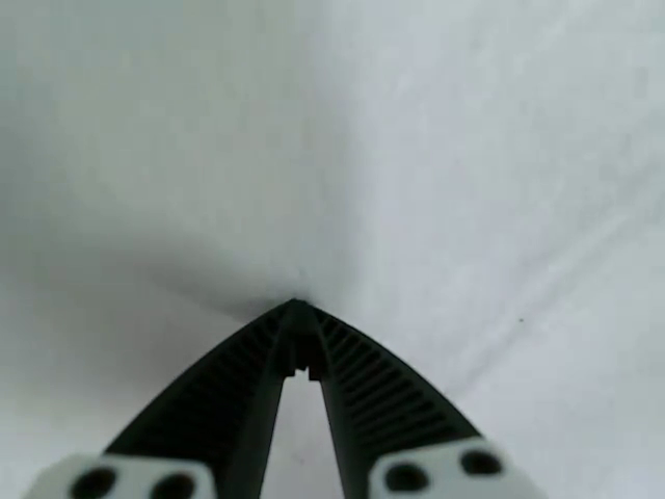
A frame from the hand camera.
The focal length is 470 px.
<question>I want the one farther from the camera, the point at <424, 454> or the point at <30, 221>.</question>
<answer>The point at <30, 221>.</answer>
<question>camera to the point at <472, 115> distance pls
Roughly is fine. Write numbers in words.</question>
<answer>Twelve centimetres.</answer>
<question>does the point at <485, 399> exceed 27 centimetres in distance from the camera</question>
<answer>No.</answer>
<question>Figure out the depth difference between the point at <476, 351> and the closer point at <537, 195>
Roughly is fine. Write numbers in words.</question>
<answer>Two centimetres.</answer>
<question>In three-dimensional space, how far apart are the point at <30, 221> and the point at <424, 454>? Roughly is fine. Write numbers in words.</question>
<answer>Twelve centimetres.</answer>
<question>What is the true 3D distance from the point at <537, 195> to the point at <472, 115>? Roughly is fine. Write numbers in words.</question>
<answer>Three centimetres.</answer>
